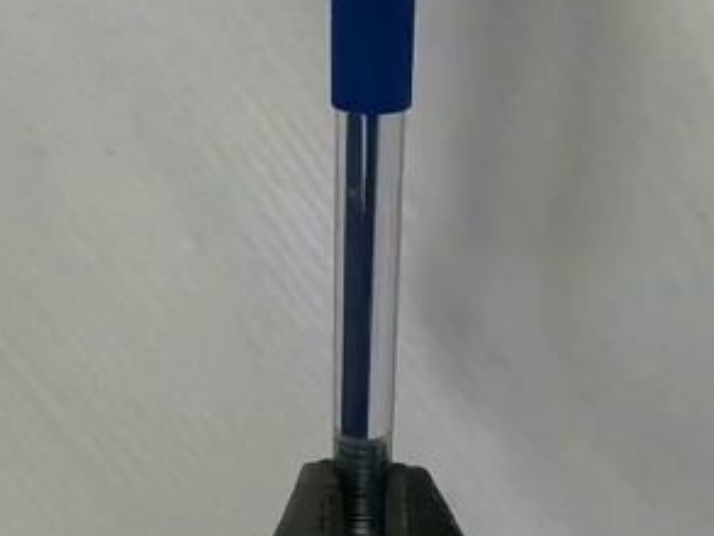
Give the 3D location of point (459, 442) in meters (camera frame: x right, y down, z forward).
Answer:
(0.021, 0.037, 0.198)

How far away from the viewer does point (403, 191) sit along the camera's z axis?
0.178 meters

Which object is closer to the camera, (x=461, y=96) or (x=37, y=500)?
(x=461, y=96)

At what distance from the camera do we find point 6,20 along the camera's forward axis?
18.5cm

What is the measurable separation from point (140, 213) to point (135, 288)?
1.6 cm

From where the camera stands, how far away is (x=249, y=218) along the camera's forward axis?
0.190 meters

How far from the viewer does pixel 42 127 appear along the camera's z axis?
0.626 ft

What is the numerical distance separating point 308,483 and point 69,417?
0.099 metres

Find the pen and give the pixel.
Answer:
(369, 213)

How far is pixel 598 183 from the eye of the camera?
176 mm

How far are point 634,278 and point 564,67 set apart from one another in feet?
0.138

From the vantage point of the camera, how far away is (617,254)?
0.590 ft

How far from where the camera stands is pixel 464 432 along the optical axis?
19.7 centimetres

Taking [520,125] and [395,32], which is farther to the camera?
[520,125]

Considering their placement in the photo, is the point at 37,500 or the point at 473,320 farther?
the point at 37,500

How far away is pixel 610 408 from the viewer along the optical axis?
0.190 m

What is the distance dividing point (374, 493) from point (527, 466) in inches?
2.78

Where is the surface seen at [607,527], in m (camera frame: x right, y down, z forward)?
(0.053, 0.055, 0.199)
